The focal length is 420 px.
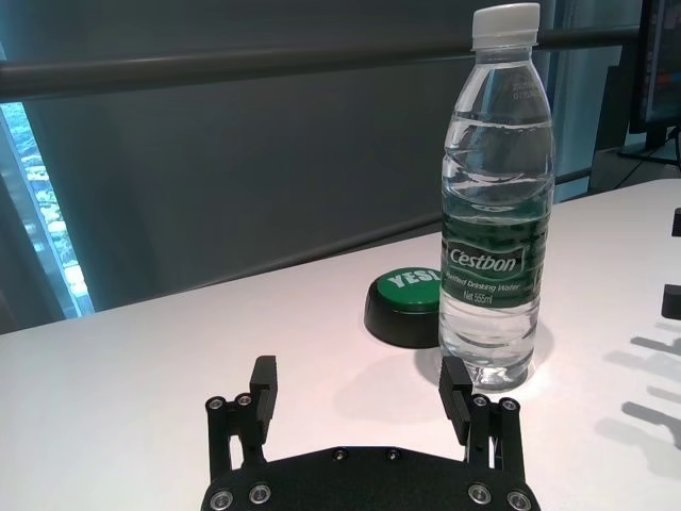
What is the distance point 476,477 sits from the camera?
100 millimetres

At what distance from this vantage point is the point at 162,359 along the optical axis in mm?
341

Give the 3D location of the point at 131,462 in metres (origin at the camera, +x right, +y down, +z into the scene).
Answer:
(-0.123, 0.125, 0.248)

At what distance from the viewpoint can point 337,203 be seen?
3.277ft

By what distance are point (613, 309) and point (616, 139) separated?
105.4 cm

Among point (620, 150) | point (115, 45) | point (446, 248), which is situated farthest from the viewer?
point (620, 150)

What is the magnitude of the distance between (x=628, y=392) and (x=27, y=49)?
88.4 cm

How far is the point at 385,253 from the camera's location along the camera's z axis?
0.495m

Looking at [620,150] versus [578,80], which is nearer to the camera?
[620,150]

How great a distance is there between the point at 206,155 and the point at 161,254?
0.746 feet

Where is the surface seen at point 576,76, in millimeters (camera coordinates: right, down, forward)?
(727, -544, 1256)

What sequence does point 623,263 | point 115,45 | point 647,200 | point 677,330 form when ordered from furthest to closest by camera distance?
point 115,45 > point 647,200 > point 623,263 > point 677,330

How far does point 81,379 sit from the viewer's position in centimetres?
32.4

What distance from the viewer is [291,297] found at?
41.8 cm

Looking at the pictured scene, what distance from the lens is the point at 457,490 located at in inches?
3.81

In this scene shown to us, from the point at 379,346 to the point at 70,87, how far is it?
1.591 feet

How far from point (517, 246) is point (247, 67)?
1.730 feet

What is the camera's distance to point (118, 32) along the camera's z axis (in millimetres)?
703

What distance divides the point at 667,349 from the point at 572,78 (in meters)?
1.233

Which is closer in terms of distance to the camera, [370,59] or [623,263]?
[623,263]

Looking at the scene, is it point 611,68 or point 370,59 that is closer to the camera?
point 370,59

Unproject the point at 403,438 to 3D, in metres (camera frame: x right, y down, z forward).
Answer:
(0.040, 0.110, 0.248)

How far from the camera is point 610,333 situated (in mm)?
322
